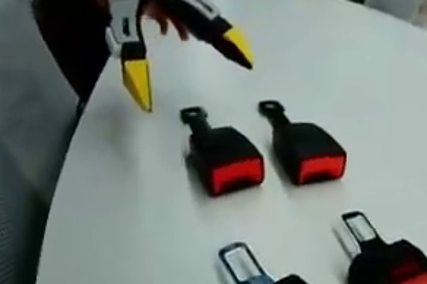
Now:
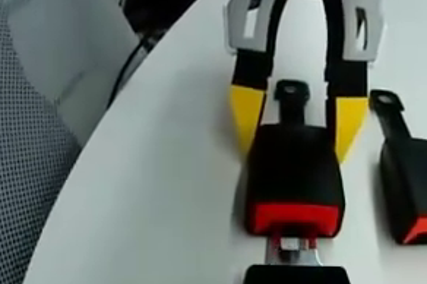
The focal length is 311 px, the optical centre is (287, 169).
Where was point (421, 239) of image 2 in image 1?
[310, 178]
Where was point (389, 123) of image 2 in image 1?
[275, 120]
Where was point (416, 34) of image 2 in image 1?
[291, 55]
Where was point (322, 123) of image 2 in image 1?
[229, 129]
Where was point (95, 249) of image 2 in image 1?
[94, 233]
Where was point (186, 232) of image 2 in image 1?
[156, 207]
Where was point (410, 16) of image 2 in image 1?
[285, 42]
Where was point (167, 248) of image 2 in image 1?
[146, 219]
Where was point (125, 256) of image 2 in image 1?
[118, 231]
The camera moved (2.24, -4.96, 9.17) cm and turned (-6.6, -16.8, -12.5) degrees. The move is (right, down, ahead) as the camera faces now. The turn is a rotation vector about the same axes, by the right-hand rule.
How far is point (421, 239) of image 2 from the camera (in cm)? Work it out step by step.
Match in image 1: (310, 178)
Lens distortion: too large to triangulate
Estimated depth ~ 16.4 cm
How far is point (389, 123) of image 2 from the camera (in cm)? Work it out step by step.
Match in image 1: (275, 120)
Lens distortion: too large to triangulate
Estimated depth ~ 23.6 cm
